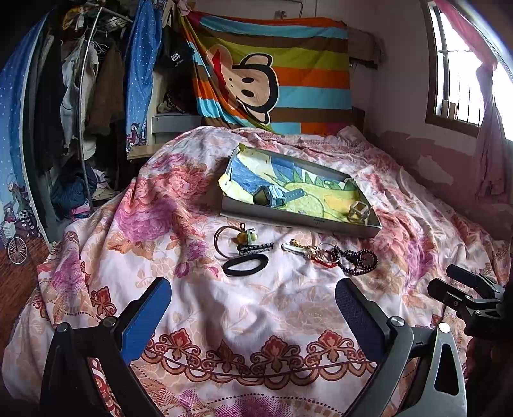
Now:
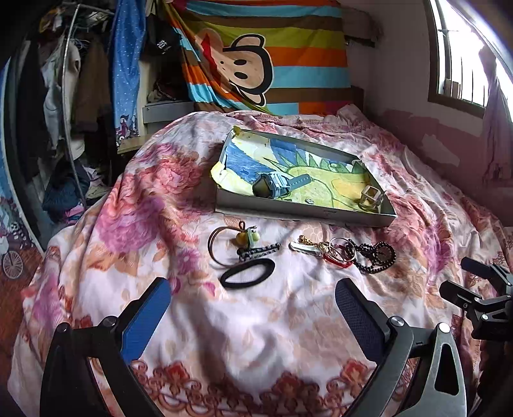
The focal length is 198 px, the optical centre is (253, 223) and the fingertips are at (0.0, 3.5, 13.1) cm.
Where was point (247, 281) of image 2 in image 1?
[244, 270]
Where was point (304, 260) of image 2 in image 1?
[293, 259]
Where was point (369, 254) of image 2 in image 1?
[353, 259]
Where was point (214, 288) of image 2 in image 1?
[218, 272]
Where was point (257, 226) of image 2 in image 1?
[255, 229]
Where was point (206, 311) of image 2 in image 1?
[210, 288]
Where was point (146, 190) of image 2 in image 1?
[160, 192]
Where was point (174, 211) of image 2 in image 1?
[185, 212]
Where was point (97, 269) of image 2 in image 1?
[117, 251]
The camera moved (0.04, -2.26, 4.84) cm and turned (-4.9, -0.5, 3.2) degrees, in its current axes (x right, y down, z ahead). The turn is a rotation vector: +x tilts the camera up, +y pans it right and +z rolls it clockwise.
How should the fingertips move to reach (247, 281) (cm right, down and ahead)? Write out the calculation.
In image 1: (244, 270)
Lens distortion: small
Corrected for the turn = (244, 270) rotated by (4.9, 0.5, -3.2) degrees = (248, 253)
Parallax in y = 253 - 281 = -28 px
Pixels from centre = 253 - 223 = 30 px
Depth = (focal length · move down - pixels from centre · move ahead) / parallax = (198 · (-2.26) - 30 · 4.84) / (-28) = (-447.48 - 145.2) / (-28) = -592.68 / (-28) = 21.2 cm
Right of the camera = (x - centre x) · depth / focal length = (247 - 253) · 21.2 / 198 = -0.6 cm
Down from the camera = (y - centre y) · depth / focal length = (281 - 223) · 21.2 / 198 = 6.2 cm
Offset = (right, down, depth) - fingertips = (-0.6, 6.2, 21.2) - (0.0, 3.5, 13.1) = (-0.6, 2.7, 8.1) cm
Is that point where the fingertips would close? no
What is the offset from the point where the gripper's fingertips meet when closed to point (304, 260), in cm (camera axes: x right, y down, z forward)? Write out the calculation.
In image 1: (293, 259)
Lens distortion: small
Corrected for the turn = (293, 259) rotated by (4.9, 0.5, -3.2) degrees = (296, 239)
Parallax in y = 239 - 260 = -21 px
Pixels from centre = 239 - 223 = 16 px
Depth = (focal length · move down - pixels from centre · move ahead) / parallax = (198 · (-2.26) - 16 · 4.84) / (-21) = (-447.48 - 77.44) / (-21) = -524.92 / (-21) = 25.0 cm
Right of the camera ≈ 6.6 cm
Down from the camera ≈ 4.9 cm
Offset = (right, down, depth) - fingertips = (6.6, 4.9, 25.0) - (0.0, 3.5, 13.1) = (6.6, 1.4, 11.9) cm
Is that point where the fingertips would close? no
